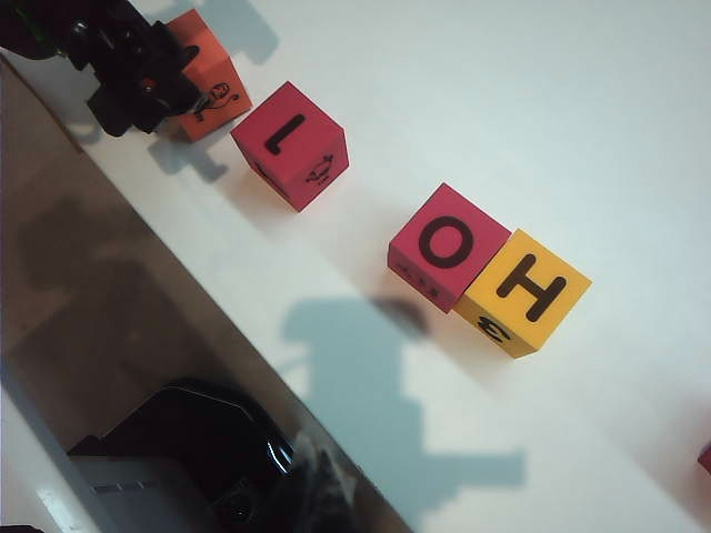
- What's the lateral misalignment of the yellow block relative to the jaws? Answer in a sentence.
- Compared with the fingertips, the yellow block sits off to the side by 0.096 m right.
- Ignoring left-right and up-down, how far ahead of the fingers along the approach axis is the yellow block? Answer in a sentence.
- Along the gripper's pointing direction, the yellow block lies ahead of the fingertips by 0.170 m.
